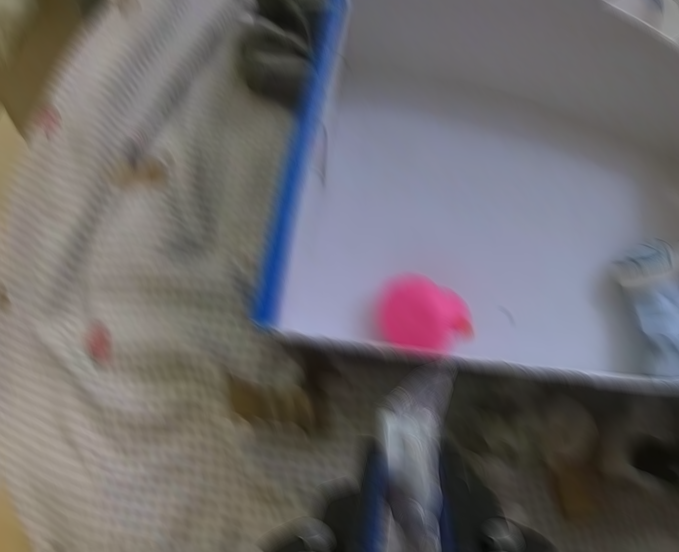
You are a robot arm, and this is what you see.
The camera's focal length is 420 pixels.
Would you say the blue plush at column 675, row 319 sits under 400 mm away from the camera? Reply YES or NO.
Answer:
YES
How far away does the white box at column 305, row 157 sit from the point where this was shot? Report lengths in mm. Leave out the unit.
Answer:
150
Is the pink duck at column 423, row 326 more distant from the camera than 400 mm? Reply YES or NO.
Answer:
NO
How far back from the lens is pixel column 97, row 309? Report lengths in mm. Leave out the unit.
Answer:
242
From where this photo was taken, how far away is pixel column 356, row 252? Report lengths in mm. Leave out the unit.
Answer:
260
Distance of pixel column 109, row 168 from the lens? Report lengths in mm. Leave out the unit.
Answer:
278
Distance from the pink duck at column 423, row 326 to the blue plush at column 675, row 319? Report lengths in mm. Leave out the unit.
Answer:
193
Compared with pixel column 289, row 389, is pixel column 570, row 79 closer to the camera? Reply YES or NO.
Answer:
NO
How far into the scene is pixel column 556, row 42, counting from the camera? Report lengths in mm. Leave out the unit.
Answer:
225
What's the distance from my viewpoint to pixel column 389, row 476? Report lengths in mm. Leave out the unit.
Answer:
96
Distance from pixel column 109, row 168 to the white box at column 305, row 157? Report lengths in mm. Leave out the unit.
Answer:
213
